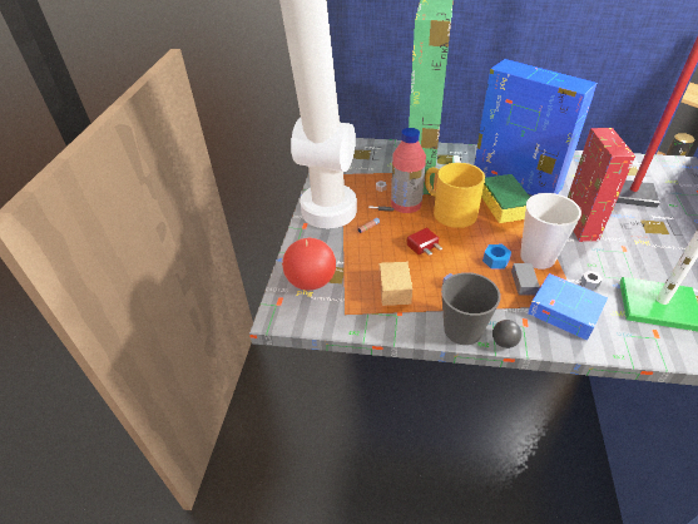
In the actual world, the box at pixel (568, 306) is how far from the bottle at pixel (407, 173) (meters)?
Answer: 0.342
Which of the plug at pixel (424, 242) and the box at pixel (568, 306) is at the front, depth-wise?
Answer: box
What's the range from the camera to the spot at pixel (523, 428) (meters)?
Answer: 1.392
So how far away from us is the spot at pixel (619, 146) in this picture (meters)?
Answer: 0.743
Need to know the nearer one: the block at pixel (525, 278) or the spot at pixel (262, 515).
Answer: block at pixel (525, 278)
